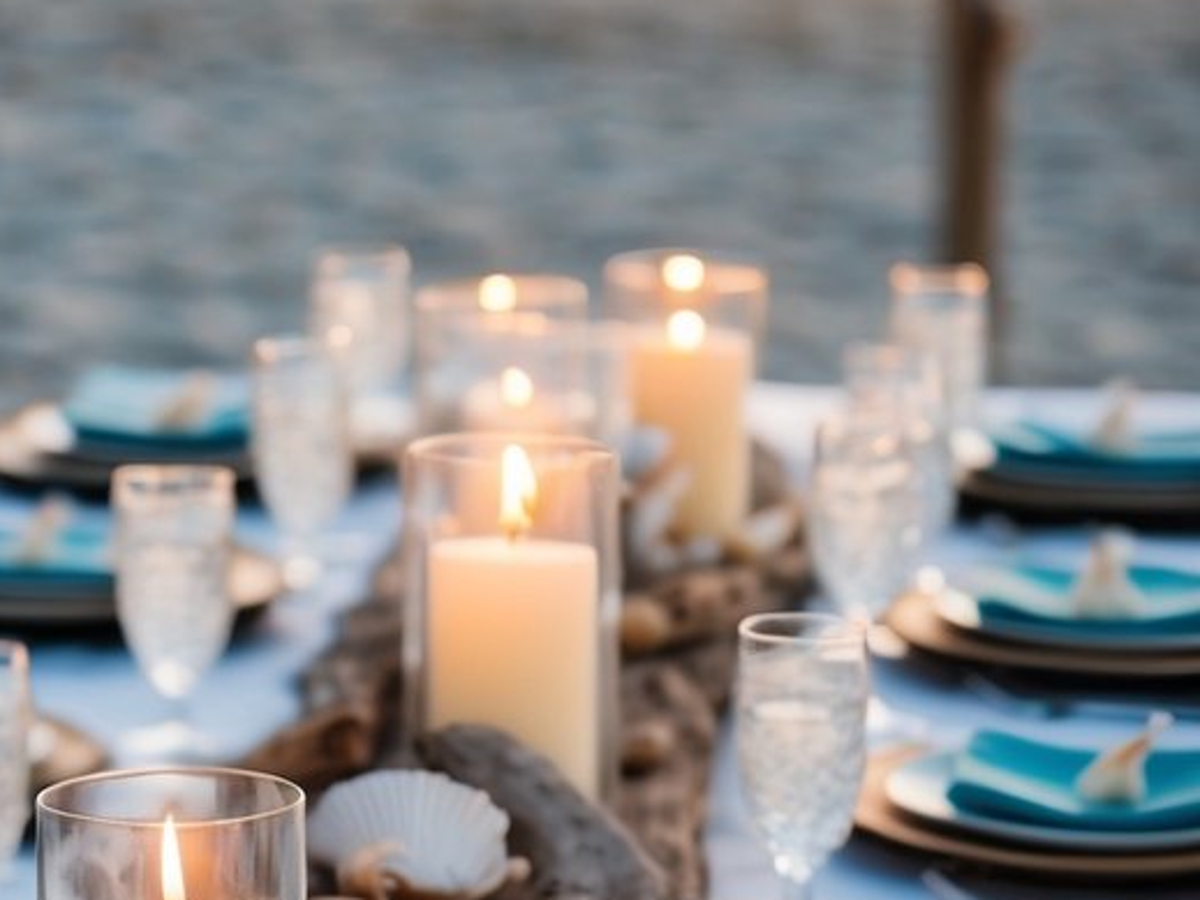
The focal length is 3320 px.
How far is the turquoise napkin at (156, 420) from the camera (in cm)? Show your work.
Edges: (63, 413), (250, 413)
Actual size ≈ 17.9 cm
Size in pixels = 250 − 63 = 187 px
Distance from the camera = focal length × actual size ÷ size in pixels = 3320 × 17.9 ÷ 187 = 317.8 cm
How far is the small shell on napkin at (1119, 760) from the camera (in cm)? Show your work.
Edges: (1169, 716), (1086, 804)
Actual size ≈ 7.3 cm
Size in pixels = √((1169 − 1086)² + (804 − 716)²) = 121 px
Distance from the camera = focal length × actual size ÷ size in pixels = 3320 × 7.3 ÷ 121 = 200.3 cm
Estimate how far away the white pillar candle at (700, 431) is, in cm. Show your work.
Edges: (690, 313), (684, 541)
Actual size ≈ 17.9 cm
Size in pixels = √((690 − 684)² + (541 − 313)²) = 228 px
Distance from the camera = focal length × actual size ÷ size in pixels = 3320 × 17.9 ÷ 228 = 260.6 cm
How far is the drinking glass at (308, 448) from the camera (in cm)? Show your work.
Edges: (296, 335), (308, 590)
Actual size ≈ 19.9 cm
Size in pixels = √((308 − 296)² + (590 − 335)²) = 255 px
Distance from the camera = focal length × actual size ÷ size in pixels = 3320 × 19.9 ÷ 255 = 259.1 cm
